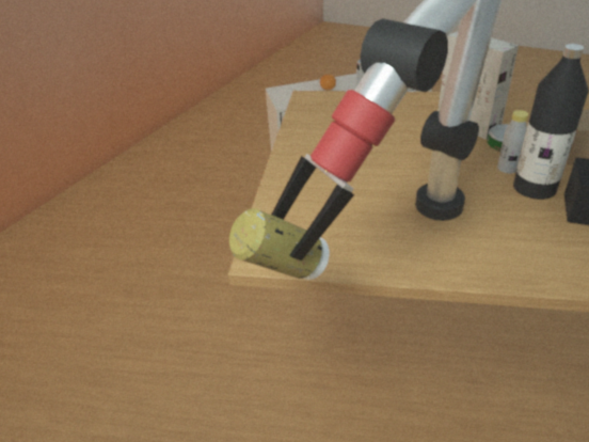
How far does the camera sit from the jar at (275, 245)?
65.0cm
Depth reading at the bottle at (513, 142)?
112.2cm
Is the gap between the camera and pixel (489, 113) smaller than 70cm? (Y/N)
N
